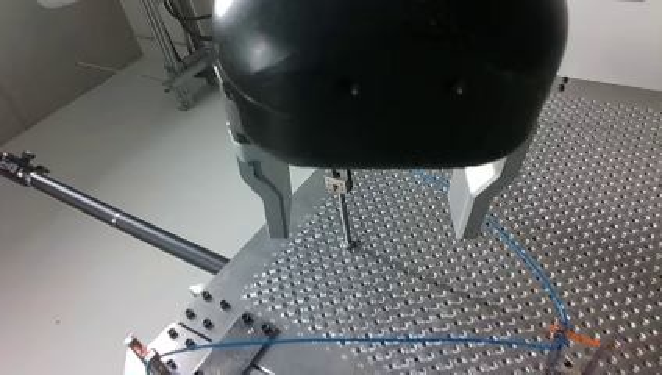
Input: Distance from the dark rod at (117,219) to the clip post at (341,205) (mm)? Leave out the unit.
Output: 408
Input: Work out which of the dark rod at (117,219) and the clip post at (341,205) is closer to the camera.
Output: clip post
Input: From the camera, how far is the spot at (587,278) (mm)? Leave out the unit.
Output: 551
